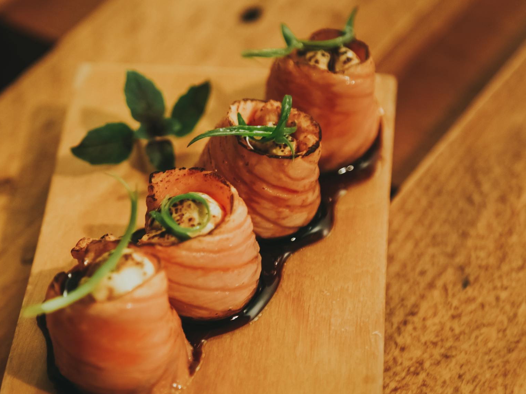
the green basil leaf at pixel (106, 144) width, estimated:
1.4 centimeters.
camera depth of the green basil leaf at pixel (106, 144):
31.7 centimeters.
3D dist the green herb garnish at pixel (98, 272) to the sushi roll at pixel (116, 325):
1.7 centimeters.
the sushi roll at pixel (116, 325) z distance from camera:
23.6 centimeters.
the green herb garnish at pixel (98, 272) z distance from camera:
23.1 centimeters.
